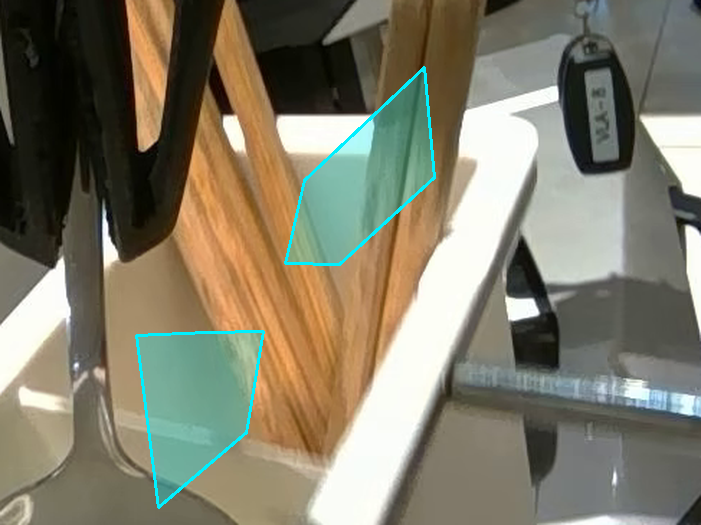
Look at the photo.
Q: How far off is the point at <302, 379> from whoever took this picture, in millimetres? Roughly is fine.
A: 202
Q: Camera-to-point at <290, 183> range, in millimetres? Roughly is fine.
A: 193
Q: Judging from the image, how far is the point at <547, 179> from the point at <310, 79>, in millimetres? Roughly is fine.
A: 334
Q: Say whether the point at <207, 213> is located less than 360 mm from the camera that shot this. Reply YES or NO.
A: YES
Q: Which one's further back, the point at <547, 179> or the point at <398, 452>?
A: point at <547, 179>
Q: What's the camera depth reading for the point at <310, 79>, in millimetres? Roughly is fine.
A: 440
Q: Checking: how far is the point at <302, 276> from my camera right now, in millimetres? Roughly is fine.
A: 198
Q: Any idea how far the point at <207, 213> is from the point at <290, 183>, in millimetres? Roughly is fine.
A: 18
